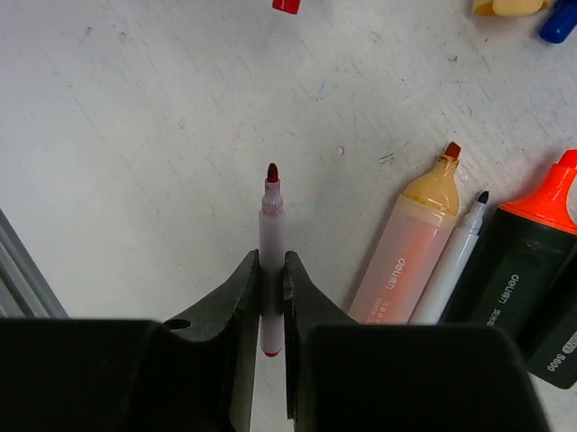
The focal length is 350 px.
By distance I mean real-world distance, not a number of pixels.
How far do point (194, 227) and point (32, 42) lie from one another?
13.8cm

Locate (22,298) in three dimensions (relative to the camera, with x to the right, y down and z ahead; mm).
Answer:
(-176, 51, 231)

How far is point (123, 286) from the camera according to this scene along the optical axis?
0.198 meters

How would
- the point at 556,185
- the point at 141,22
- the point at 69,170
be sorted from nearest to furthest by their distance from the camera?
the point at 556,185 → the point at 141,22 → the point at 69,170

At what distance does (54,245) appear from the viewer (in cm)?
20.8

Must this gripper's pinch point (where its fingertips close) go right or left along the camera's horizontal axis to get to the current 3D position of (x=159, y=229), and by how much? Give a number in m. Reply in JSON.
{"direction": "left", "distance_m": 0.062}

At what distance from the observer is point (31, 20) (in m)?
0.190

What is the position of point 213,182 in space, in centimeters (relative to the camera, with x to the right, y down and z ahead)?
(-3.7, -1.9, 17.4)

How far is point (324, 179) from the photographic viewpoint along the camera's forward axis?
15.8 cm

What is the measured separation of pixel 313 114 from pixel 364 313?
0.089 meters

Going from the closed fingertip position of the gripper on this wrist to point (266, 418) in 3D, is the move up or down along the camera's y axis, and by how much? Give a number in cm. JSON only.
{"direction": "down", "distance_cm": 8.7}

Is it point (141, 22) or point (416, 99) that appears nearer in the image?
point (416, 99)

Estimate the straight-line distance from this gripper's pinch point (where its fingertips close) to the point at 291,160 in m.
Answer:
0.046

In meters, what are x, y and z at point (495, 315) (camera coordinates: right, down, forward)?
(0.079, 0.036, 0.133)

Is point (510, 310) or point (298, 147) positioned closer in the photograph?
point (510, 310)

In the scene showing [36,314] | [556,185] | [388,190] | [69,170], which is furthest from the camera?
[36,314]

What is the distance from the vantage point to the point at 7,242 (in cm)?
22.4

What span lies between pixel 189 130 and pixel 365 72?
0.285ft

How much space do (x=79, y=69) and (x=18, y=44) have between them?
0.144 feet

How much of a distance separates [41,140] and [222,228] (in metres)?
0.122

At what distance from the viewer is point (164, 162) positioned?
0.589 feet

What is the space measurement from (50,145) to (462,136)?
213mm

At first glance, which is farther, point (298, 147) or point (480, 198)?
point (298, 147)

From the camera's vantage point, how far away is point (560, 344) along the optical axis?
0.130 metres

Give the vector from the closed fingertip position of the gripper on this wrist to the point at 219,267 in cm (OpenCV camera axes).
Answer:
(-2.9, 0.7, 3.0)

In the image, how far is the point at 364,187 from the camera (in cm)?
15.4

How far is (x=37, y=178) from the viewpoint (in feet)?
0.672
